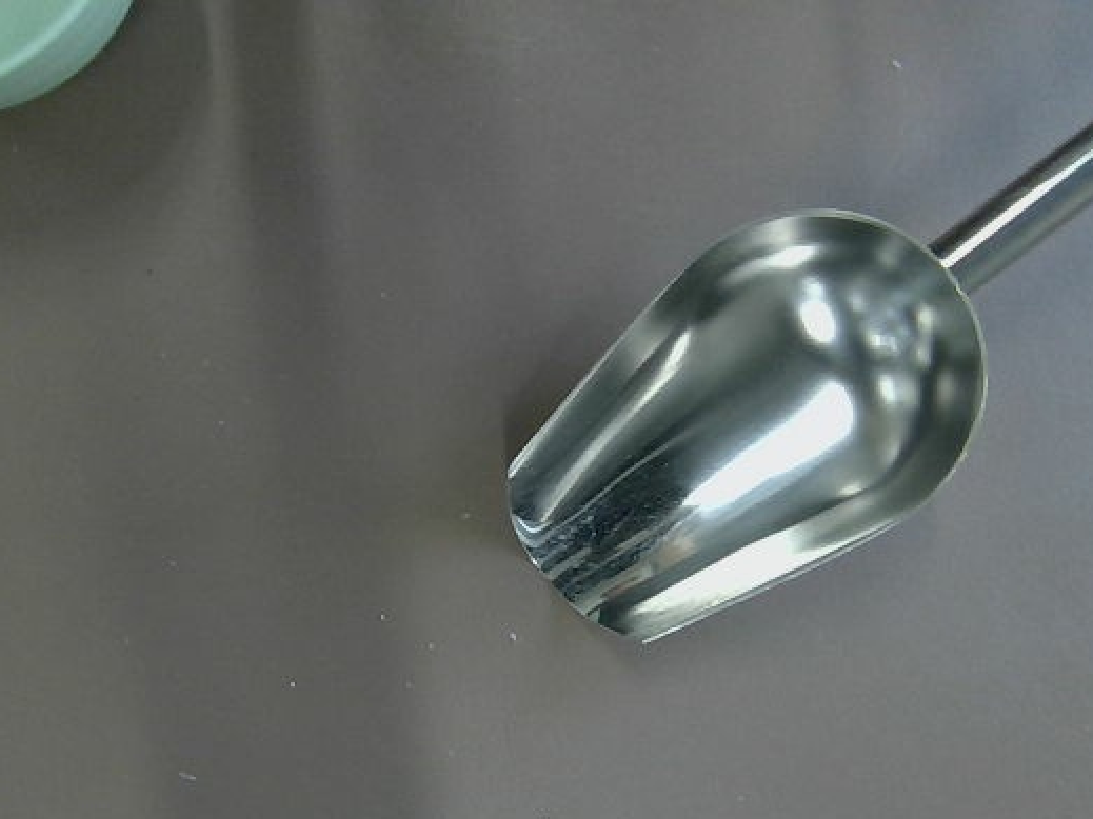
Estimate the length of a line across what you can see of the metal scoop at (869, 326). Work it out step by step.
True size ≈ 8.7 cm
Edges: (811, 211), (945, 478)
Size in the image = √((945 − 811)² + (478 − 211)²) = 299 px
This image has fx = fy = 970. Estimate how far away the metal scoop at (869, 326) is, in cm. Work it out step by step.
Depth = focal length × true size / size in the image = 970 × 8.7 / 299 = 28.2 cm
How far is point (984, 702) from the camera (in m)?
0.323
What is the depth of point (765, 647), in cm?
32.3
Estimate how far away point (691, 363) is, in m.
0.298
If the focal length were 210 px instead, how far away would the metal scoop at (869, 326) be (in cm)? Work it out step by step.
Depth = focal length × true size / size in the image = 210 × 8.7 / 299 = 6.1 cm
